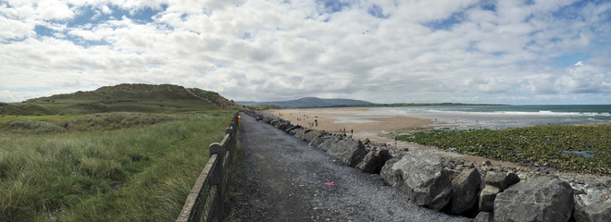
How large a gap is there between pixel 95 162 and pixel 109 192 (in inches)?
102

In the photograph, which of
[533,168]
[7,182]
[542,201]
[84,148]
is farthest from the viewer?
[533,168]

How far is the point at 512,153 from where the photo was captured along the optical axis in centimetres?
1636

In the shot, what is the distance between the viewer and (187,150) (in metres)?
10.4

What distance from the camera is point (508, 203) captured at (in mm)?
5141

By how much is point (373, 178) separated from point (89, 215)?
25.9 feet

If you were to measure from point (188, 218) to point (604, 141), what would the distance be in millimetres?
29958

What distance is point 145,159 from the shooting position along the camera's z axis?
10.3 meters

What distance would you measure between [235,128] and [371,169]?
12218 mm

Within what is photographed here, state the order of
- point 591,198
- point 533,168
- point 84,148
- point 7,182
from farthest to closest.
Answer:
point 533,168, point 84,148, point 591,198, point 7,182

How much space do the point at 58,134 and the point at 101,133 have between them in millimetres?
3536

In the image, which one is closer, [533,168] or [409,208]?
[409,208]

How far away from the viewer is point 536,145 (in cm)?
1834

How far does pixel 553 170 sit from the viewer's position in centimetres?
1269

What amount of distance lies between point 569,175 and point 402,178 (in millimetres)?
10610

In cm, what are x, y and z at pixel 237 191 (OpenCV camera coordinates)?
(-200, 238, 718)

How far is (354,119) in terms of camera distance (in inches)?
2050

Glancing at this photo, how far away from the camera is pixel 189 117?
39.3m

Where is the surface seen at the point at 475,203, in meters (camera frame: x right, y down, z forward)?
(4.30, 2.36, 6.18)

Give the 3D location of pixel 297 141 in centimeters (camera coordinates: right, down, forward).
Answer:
(-57, 218, 1767)

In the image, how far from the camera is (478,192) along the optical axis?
20.5 feet

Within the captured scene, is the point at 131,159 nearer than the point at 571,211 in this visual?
No

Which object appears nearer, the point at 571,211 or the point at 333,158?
the point at 571,211
